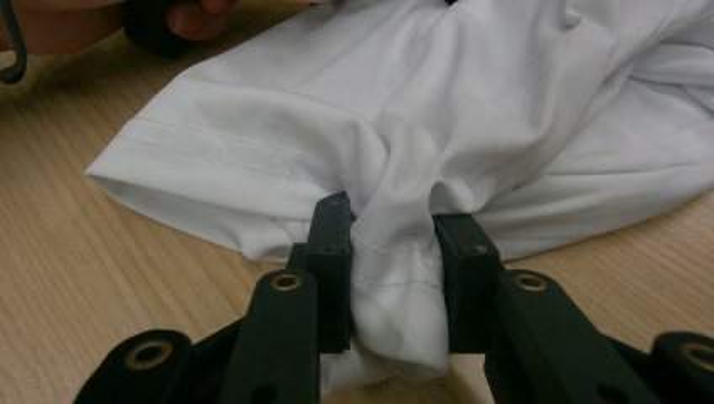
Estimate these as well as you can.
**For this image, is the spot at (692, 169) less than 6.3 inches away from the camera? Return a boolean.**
True

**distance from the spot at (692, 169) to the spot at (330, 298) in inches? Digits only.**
4.0

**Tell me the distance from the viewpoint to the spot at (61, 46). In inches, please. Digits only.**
5.5

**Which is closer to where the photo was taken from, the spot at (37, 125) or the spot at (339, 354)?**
spot at (339, 354)

